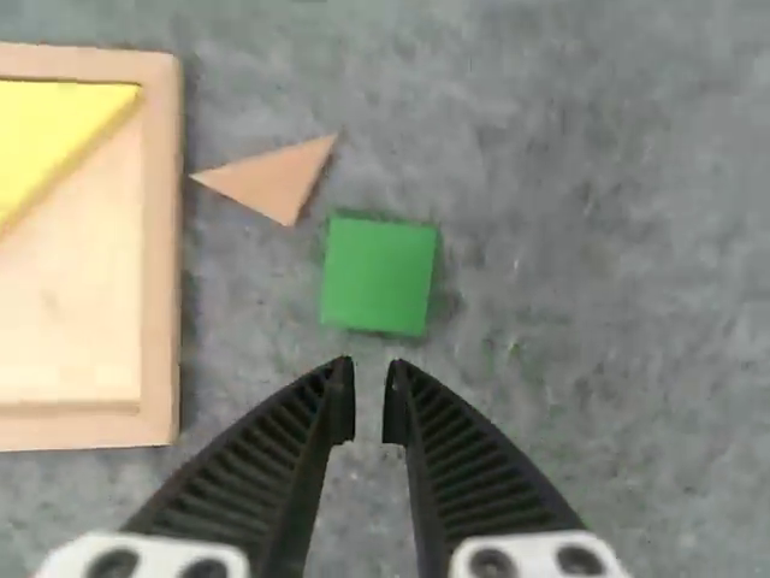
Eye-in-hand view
The green square is approximately 0.036m in width.
The real-world distance between the tan triangle at pixel (271, 177) and the green square at pixel (379, 273) is approximately 0.048m.
